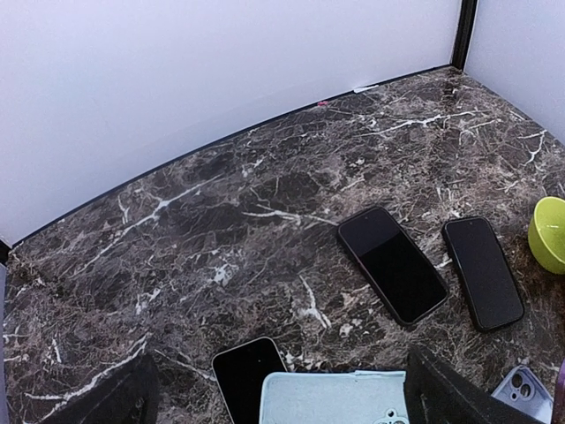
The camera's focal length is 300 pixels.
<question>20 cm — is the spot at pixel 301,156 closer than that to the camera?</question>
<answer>Nope.</answer>
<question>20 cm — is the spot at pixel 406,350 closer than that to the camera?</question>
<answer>Nope.</answer>
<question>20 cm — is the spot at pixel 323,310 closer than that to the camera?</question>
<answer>Nope.</answer>
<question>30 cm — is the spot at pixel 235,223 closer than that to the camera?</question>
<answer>Nope.</answer>
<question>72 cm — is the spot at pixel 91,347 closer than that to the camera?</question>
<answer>Yep.</answer>
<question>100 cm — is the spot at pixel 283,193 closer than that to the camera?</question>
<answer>Yep.</answer>
